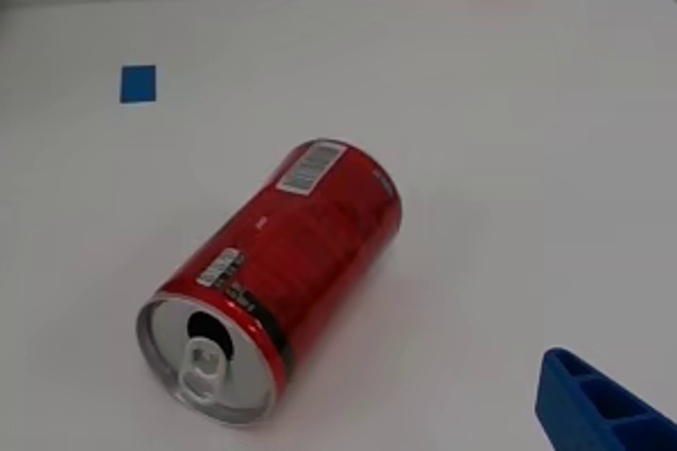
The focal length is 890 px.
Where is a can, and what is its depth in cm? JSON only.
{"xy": [235, 325], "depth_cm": 26.8}
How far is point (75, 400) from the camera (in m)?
0.307
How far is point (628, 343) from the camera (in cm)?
32.0
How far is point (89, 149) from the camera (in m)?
0.431
